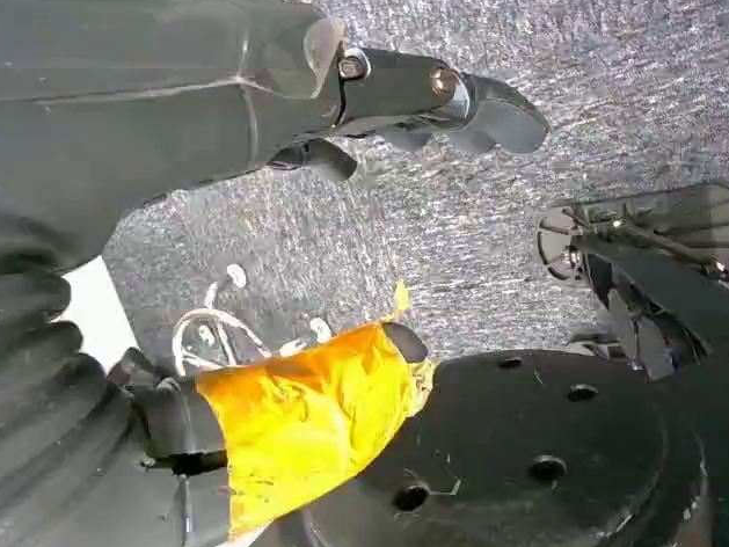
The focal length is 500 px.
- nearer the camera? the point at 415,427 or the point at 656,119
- the point at 415,427
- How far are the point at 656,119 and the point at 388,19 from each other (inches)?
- 15.0 inches
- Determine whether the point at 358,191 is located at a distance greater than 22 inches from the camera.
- yep
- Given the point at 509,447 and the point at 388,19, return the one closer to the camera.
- the point at 509,447
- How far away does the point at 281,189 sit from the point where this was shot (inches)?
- 35.4 inches
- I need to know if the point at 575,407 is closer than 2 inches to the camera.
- nope
